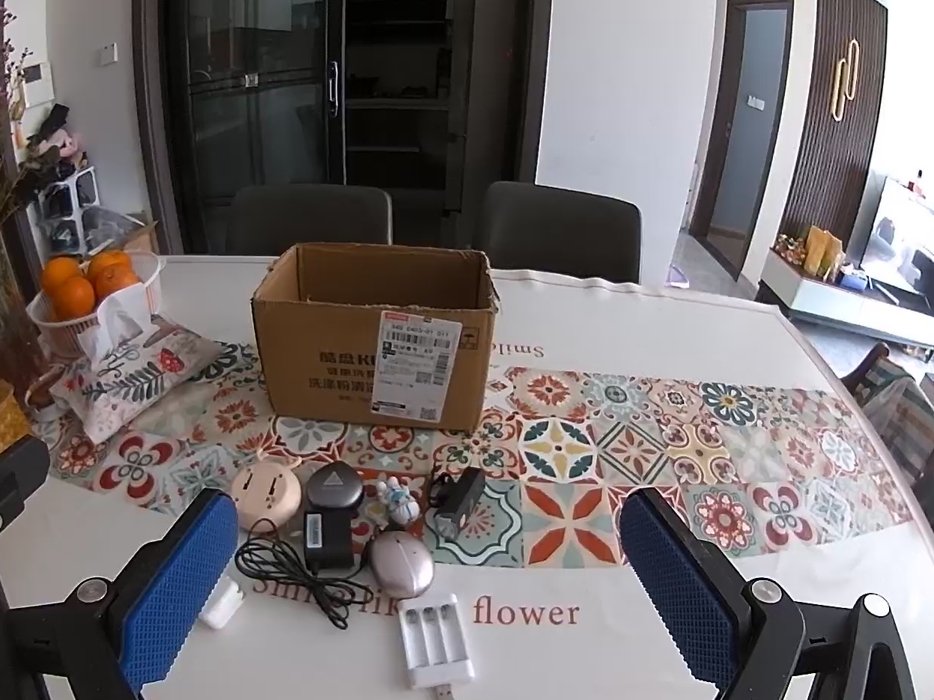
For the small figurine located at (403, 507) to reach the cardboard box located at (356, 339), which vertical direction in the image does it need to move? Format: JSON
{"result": "up"}
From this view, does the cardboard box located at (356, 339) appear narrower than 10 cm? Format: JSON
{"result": false}
